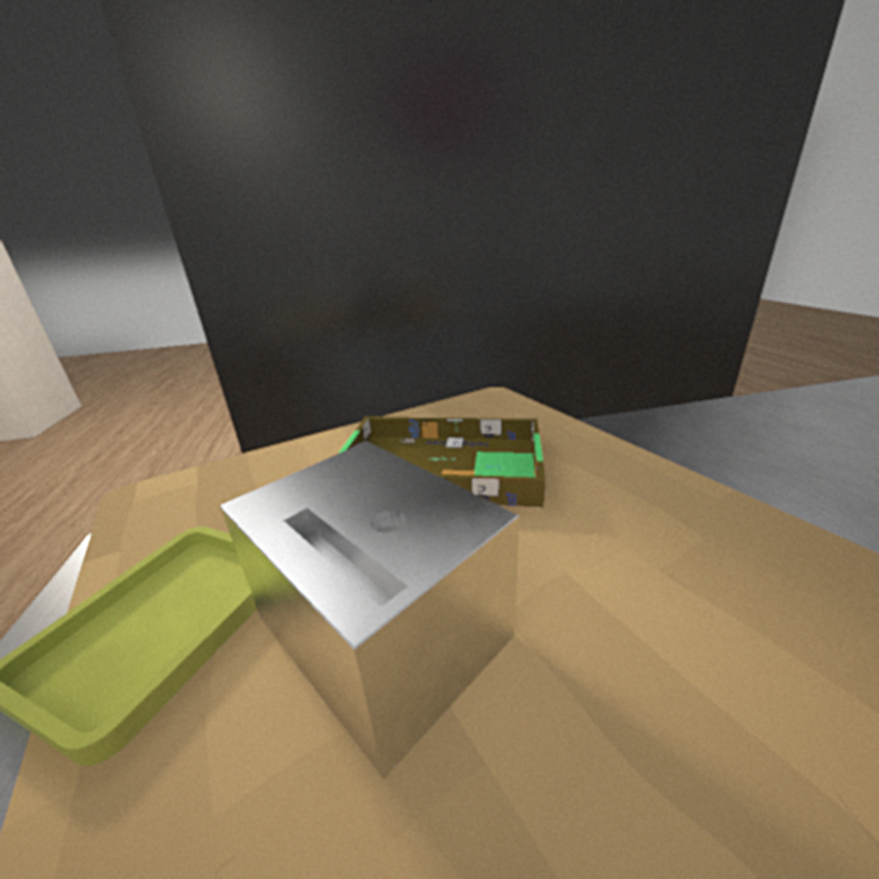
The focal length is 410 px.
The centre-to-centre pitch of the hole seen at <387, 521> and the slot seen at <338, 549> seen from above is 2 centimeters.
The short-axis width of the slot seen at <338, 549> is 1 centimeter.
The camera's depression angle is 27 deg.
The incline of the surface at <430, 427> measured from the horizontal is 87 deg.
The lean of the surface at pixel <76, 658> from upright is 90 deg.
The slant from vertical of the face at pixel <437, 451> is 90 deg.
